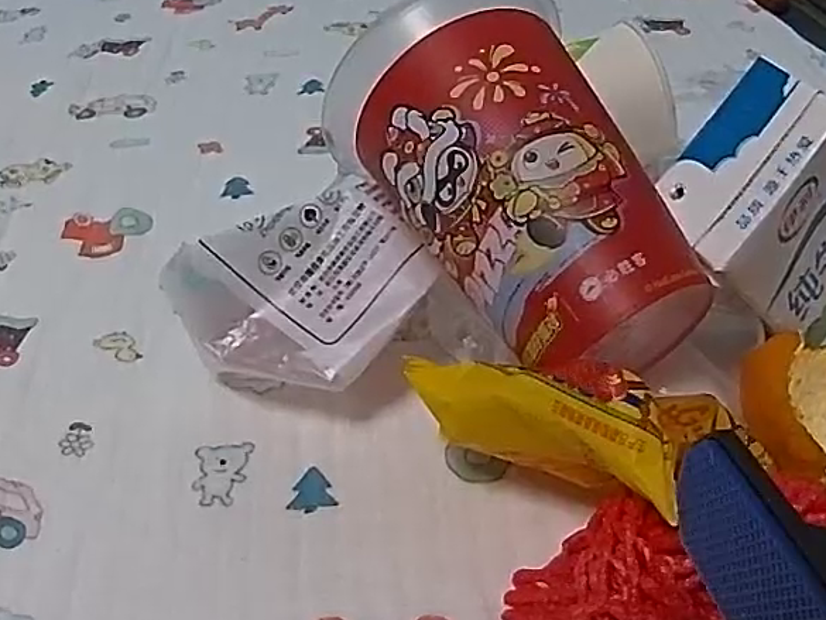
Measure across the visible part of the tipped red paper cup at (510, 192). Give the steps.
True size ≈ 6.7 cm
Edge pixels: (423, 243), (622, 129)
Apparent size = √((622 - 423)² + (243 - 129)²) = 229 px
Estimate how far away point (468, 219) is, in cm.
23.9
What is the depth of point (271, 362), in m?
0.28
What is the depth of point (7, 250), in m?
0.40
